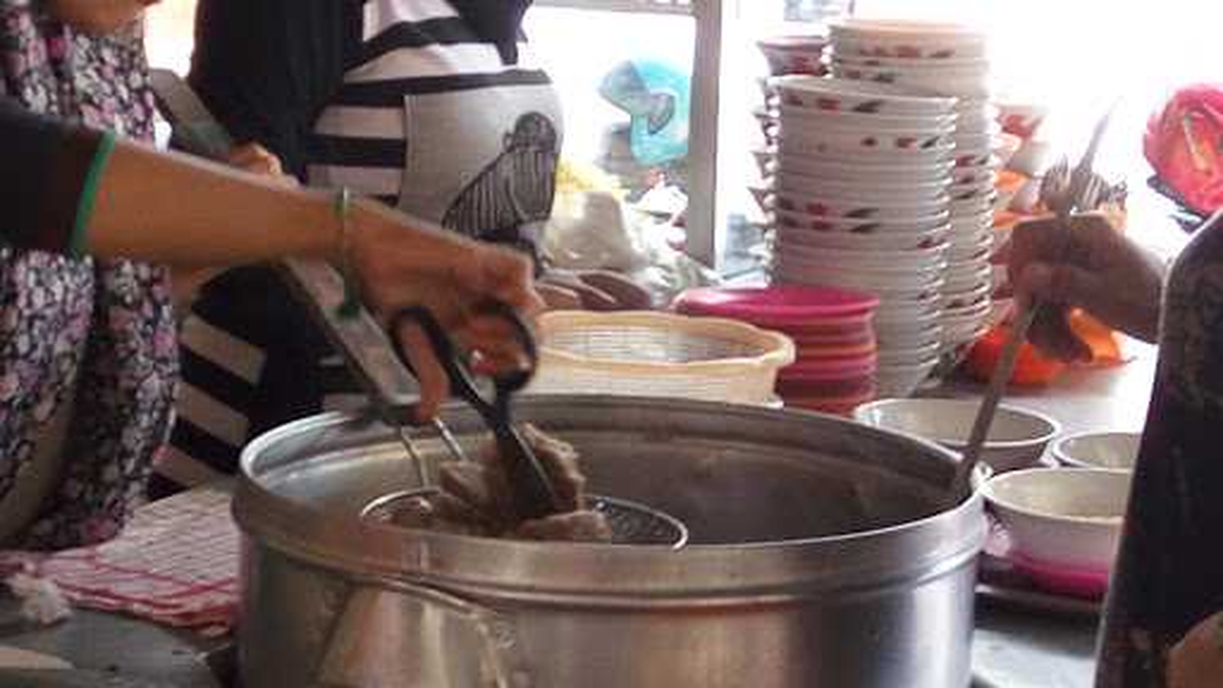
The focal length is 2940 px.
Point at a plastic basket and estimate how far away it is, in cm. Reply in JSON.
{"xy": [658, 357], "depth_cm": 245.5}
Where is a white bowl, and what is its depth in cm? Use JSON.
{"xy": [956, 426], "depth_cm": 251.2}
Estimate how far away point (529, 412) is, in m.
1.95
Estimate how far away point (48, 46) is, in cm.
206.7
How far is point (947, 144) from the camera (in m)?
2.92
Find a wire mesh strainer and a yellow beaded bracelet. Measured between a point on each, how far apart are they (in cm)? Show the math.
Wire mesh strainer: pixel (610, 507), depth ≈ 184.4 cm
Yellow beaded bracelet: pixel (345, 254), depth ≈ 172.9 cm
Difference in the image plane ≈ 22.0 cm
Depth difference = 184.4 - 172.9 = 11.5 cm
Total distance = sqrt(difference in the image plane^2 + depth difference^2) = sqrt(22.0^2 + 11.5^2) = 24.8 cm
